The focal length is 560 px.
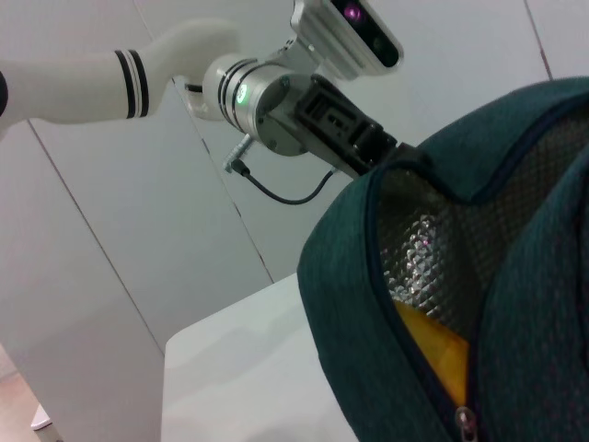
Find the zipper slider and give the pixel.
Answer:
(467, 421)

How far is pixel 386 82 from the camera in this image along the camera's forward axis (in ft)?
3.578

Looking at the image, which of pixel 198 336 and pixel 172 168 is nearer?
pixel 198 336

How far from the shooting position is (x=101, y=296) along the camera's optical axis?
1.465 metres

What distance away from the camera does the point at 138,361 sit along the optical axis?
153.2 cm

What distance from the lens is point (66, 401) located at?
1526 mm

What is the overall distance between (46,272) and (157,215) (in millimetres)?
314

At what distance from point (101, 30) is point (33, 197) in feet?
1.427

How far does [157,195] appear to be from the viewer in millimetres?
1421

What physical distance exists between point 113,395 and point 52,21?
0.975 metres

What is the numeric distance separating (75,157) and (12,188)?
16.8cm

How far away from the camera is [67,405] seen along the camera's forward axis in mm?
1531

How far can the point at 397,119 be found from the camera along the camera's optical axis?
1119mm

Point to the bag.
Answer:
(515, 221)

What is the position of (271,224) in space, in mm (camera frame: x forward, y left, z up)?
(1489, 80, -4)

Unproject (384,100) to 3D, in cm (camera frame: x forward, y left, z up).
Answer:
(113.7, -17.0, 24.8)

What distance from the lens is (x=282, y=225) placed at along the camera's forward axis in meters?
1.495

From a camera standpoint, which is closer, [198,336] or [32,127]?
[198,336]
